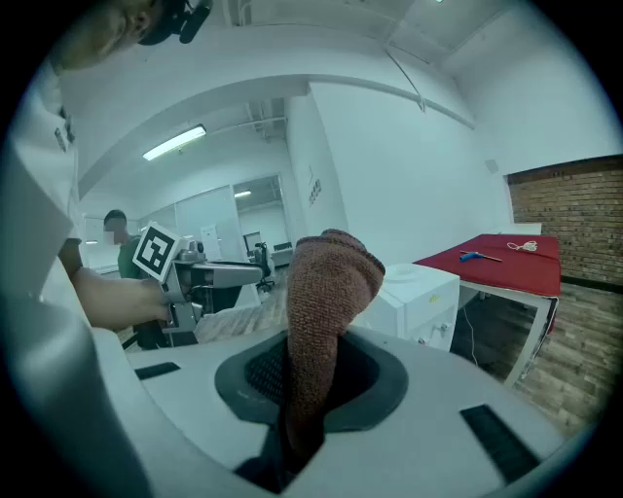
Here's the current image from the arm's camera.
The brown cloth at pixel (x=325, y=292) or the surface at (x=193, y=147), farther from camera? The surface at (x=193, y=147)
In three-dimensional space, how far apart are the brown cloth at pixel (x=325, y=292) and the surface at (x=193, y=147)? Approximately 383.9 centimetres
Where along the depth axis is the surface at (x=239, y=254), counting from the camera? Approximately 249.9 centimetres
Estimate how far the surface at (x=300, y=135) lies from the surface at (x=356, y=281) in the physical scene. Approximately 174.9 centimetres
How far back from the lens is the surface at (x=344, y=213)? Approximately 78.0 centimetres
